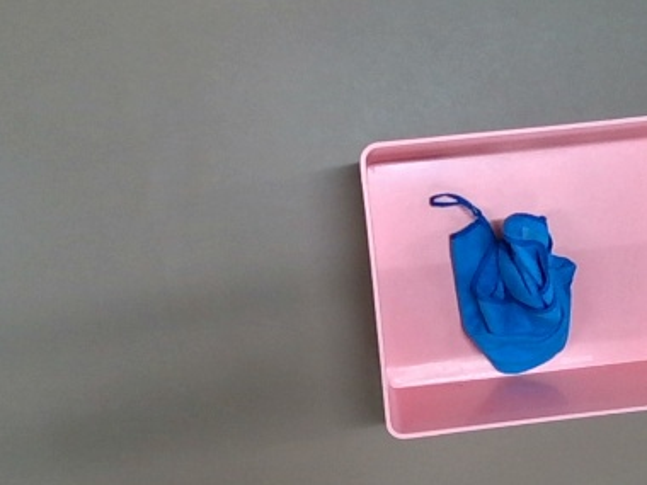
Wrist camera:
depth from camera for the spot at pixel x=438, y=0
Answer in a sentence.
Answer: The distance between the lens and the spot at pixel x=438, y=0 is 591 mm.
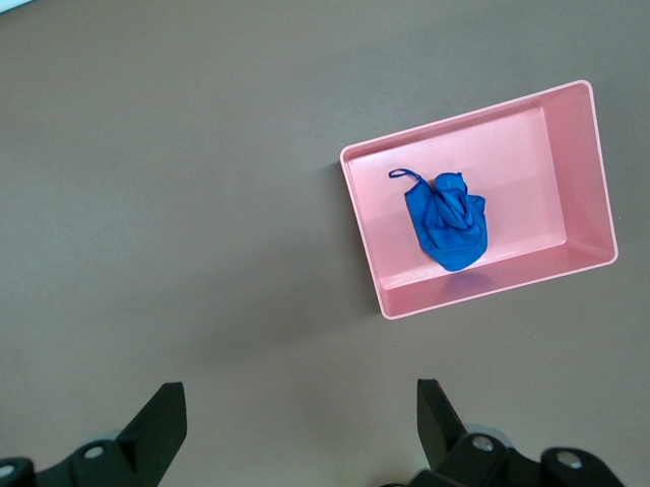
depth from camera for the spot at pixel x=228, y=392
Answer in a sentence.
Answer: The distance between the lens and the spot at pixel x=228, y=392 is 677 mm.
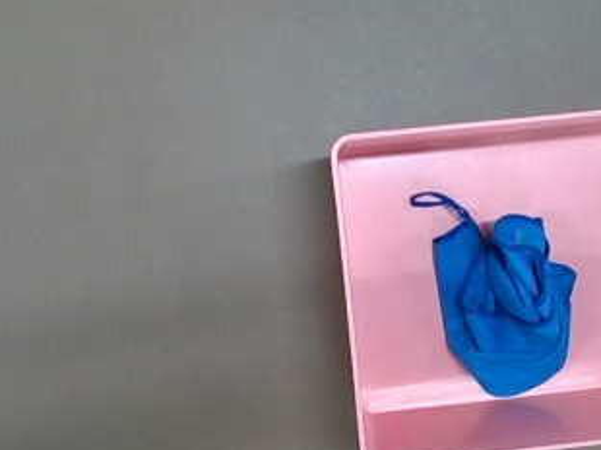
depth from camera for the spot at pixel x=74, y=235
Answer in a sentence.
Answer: The distance between the lens and the spot at pixel x=74, y=235 is 613 mm.
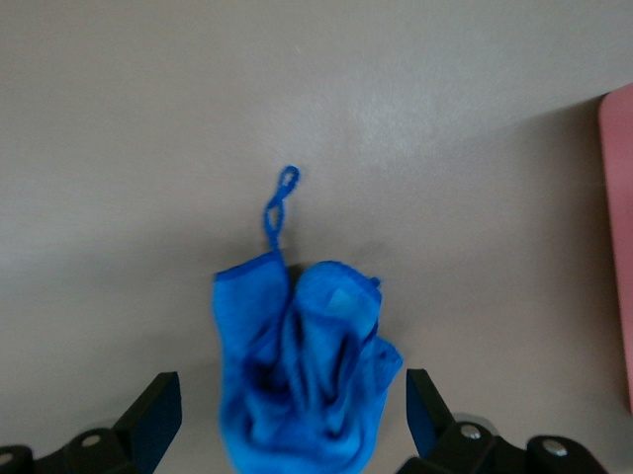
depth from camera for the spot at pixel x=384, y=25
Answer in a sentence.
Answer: The distance between the lens and the spot at pixel x=384, y=25 is 203 mm.
